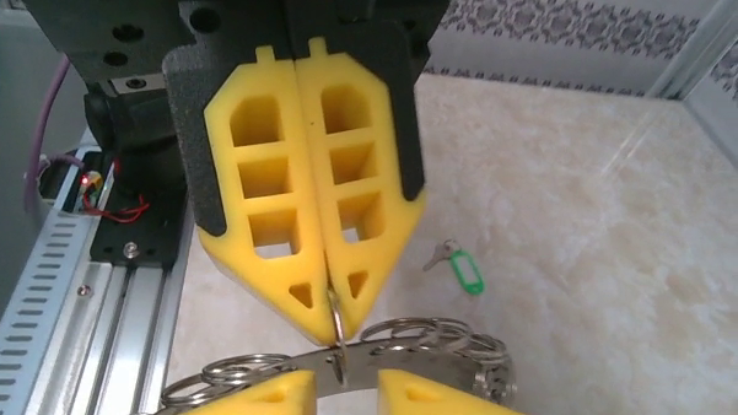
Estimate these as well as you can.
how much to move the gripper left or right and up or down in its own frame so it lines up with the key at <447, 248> 0.103 m right / 0.172 m down
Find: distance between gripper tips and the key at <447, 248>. 0.404 m
